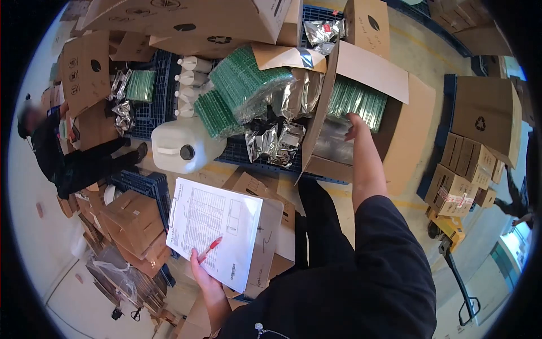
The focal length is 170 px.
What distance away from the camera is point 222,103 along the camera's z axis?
2.364 feet

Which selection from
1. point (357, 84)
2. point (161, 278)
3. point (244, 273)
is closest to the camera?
point (244, 273)

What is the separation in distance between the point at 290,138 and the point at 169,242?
0.74 m

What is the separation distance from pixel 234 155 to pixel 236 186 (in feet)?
1.26

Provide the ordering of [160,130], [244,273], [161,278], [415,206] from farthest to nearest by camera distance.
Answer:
[161,278] > [415,206] > [160,130] > [244,273]

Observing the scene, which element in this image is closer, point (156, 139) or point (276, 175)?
point (156, 139)

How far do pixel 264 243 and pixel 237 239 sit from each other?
0.06 m

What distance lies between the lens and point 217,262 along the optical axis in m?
0.35

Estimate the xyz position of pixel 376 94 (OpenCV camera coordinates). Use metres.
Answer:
(0.410, -0.308, 0.563)

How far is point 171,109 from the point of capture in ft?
3.74

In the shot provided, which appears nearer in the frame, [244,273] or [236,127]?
[244,273]

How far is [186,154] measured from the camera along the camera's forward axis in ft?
2.15

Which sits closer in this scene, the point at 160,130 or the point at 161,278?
the point at 160,130

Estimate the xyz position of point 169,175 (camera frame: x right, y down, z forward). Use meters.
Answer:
(-0.934, 0.038, 1.346)

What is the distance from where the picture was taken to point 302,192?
1.05 meters

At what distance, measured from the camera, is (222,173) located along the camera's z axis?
133.1 cm

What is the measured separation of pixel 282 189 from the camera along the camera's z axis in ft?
4.15

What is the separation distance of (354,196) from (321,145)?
47.3 centimetres

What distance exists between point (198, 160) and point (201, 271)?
0.51 m

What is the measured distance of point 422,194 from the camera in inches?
44.38

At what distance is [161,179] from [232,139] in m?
0.86

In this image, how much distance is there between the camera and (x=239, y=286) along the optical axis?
1.020 ft

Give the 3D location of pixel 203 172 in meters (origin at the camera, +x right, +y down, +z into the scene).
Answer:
(-0.574, 0.011, 1.331)
